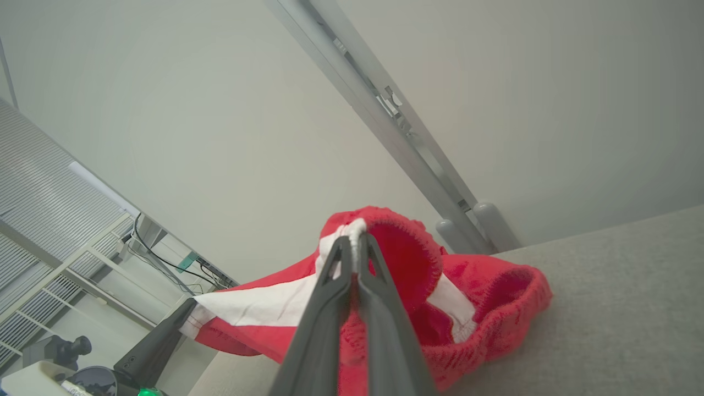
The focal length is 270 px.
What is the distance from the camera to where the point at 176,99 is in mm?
576

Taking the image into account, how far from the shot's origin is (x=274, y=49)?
1.448ft

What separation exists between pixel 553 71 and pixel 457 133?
0.447ft

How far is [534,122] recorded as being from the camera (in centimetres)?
36.0

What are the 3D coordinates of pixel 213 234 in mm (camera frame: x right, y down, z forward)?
(-438, 120, 857)

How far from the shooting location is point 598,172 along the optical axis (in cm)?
36.3

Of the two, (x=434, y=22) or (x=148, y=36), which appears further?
(x=148, y=36)

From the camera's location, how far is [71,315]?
1.525 metres

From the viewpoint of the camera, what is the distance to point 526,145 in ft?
1.255

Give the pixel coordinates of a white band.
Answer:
(258, 302)

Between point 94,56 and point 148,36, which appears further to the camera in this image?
point 94,56

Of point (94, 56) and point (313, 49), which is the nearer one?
point (313, 49)

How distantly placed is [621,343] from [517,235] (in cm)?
36.4

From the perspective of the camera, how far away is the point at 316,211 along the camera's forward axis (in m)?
0.652

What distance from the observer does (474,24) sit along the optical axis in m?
0.323

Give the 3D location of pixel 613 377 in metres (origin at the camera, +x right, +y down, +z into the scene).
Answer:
(0.142, 0.099, 0.139)

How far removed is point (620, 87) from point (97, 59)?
0.938m

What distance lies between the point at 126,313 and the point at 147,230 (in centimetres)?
107.2
